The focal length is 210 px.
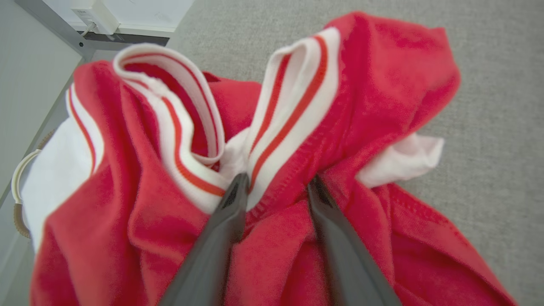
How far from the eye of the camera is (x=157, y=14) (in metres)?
0.64
